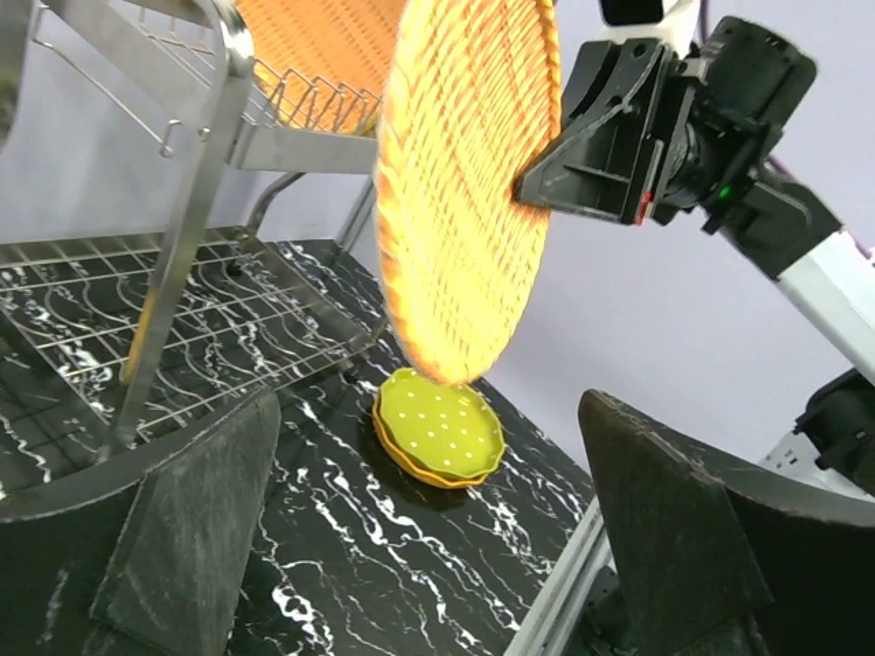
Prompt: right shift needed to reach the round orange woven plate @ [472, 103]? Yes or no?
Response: Yes.

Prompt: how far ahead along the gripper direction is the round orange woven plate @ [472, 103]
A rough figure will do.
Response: 5 in.

